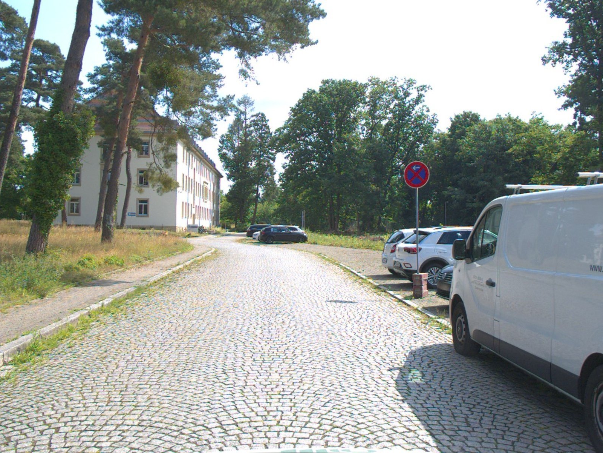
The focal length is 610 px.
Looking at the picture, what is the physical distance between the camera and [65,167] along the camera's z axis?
58.3 feet

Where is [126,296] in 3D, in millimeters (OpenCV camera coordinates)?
(-3709, 1399, 12831)

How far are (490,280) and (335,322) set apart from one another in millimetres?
3452

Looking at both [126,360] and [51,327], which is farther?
[51,327]

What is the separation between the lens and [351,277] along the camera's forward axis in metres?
19.2

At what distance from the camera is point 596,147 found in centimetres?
5758

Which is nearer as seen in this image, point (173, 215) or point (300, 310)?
point (300, 310)

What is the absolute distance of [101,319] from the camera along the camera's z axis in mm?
10169

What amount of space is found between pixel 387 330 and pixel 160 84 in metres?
14.2

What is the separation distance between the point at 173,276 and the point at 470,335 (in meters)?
12.4

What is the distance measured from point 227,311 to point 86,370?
4.39m

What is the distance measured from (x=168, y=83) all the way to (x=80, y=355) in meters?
14.7

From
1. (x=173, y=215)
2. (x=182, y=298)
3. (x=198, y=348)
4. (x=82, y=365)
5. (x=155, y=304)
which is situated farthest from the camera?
(x=173, y=215)

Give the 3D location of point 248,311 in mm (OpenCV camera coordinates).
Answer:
(-959, 1459, 11005)

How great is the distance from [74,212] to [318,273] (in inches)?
2456

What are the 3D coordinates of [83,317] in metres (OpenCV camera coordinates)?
(-3.55, 1.41, 9.90)

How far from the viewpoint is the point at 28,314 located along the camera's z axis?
988cm

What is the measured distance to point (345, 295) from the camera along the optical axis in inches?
546

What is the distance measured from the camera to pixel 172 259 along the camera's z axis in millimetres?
25182

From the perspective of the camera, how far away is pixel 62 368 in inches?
261

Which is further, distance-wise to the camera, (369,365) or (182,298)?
(182,298)

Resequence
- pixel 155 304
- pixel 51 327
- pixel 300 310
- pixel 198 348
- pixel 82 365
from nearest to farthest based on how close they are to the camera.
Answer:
1. pixel 82 365
2. pixel 198 348
3. pixel 51 327
4. pixel 300 310
5. pixel 155 304

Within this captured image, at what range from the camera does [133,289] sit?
45.8ft
